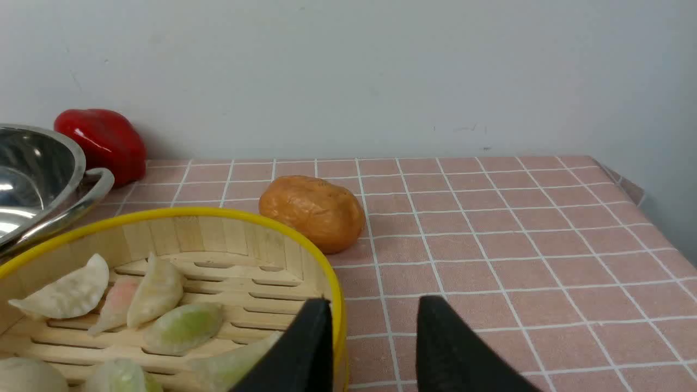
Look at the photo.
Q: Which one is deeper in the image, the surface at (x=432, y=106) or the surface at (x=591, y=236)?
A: The surface at (x=432, y=106)
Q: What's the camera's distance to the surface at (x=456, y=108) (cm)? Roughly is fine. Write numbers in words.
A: Fifty-six centimetres
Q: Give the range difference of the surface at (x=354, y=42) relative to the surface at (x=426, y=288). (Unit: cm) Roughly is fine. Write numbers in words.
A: Fourteen centimetres
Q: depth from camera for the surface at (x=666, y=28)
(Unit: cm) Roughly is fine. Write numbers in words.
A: Fifty-two centimetres
